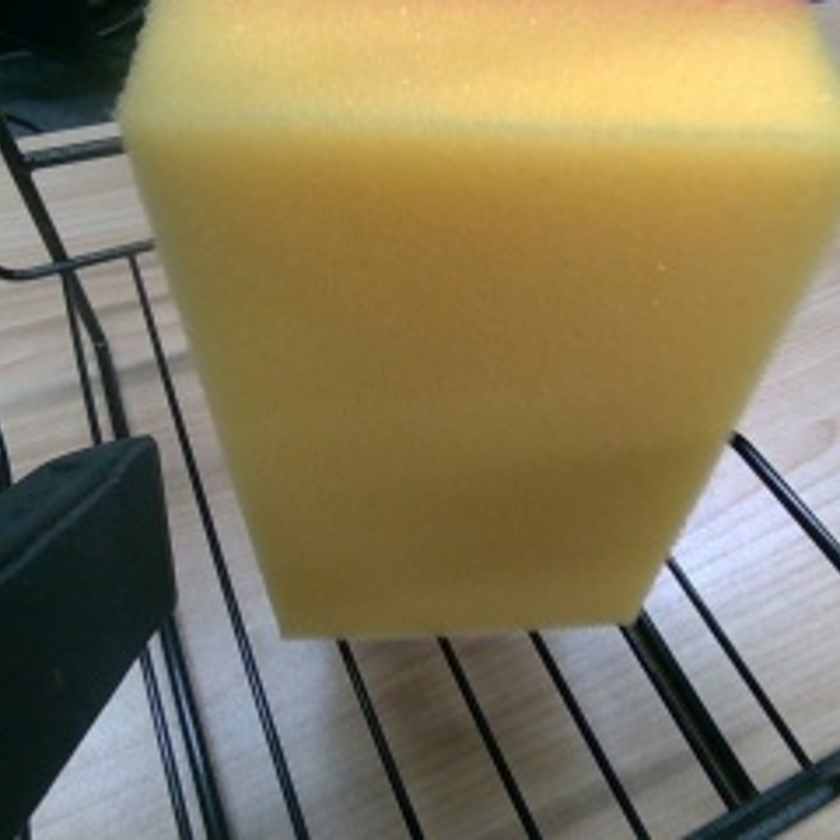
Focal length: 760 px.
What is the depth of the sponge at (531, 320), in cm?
8.3
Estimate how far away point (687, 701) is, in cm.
17.9
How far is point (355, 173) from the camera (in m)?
0.07
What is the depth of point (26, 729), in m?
0.06
